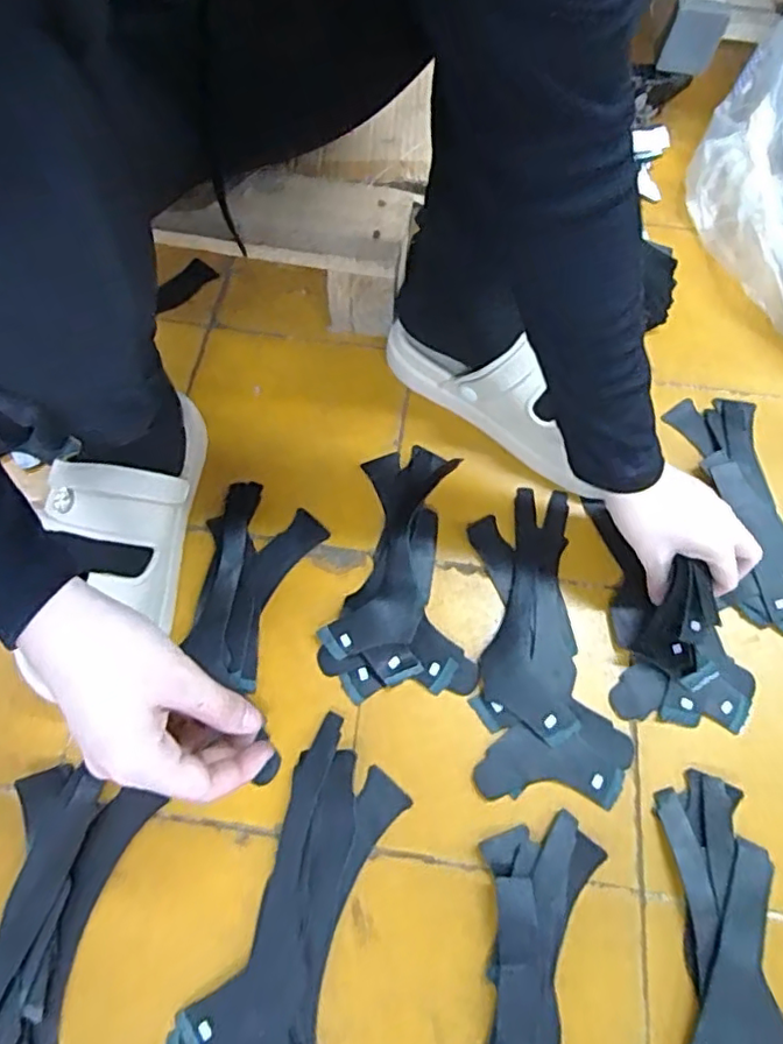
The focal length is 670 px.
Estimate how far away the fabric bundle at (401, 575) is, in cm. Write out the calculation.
Edge pixels: (417, 446), (437, 694)
Physical size ≈ 19.9 cm
Apparent size = √((437 - 417)² + (694 - 446)²) = 249 px
Distance from the camera = focal length · physical size / apparent size = 670 · 19.9 / 249 = 53.5 cm
